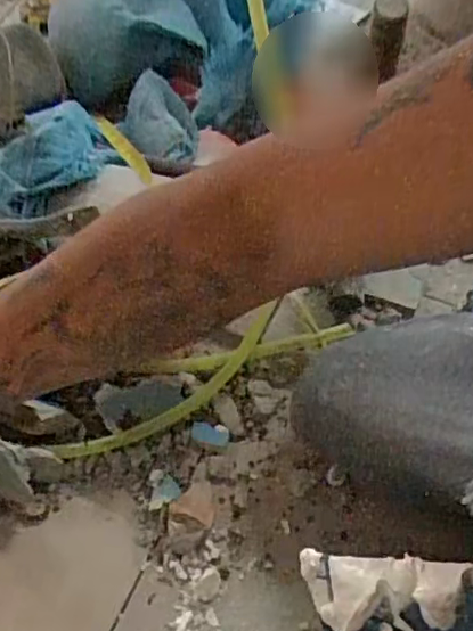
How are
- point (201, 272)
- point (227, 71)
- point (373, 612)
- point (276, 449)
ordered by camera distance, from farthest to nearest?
point (227, 71) → point (276, 449) → point (373, 612) → point (201, 272)

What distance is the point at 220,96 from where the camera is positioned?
2.629ft

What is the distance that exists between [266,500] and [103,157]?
1.184 ft

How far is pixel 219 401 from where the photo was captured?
62.5 centimetres

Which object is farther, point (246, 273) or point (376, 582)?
point (376, 582)

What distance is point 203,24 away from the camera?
80.2 centimetres

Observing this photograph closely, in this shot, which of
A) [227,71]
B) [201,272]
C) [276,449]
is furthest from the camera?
[227,71]

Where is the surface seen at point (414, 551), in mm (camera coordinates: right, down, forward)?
(150, 201, 548)

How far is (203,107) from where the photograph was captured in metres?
0.814

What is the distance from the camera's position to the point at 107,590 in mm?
520

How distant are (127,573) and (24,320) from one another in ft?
0.933

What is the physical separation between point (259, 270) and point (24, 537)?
1.127 feet

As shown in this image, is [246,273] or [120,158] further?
[120,158]

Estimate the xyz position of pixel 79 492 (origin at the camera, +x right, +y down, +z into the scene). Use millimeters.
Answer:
(-136, 155, 561)

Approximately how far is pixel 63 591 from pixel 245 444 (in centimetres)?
20.4

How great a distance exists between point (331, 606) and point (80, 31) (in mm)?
681

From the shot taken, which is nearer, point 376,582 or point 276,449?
point 376,582

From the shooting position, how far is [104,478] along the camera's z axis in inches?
22.26

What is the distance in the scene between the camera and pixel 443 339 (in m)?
0.508

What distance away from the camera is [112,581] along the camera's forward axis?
52.5cm

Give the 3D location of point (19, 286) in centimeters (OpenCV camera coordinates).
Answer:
(-11.2, -1.4, 34.4)

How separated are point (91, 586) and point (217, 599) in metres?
0.103

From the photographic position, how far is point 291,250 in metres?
0.329
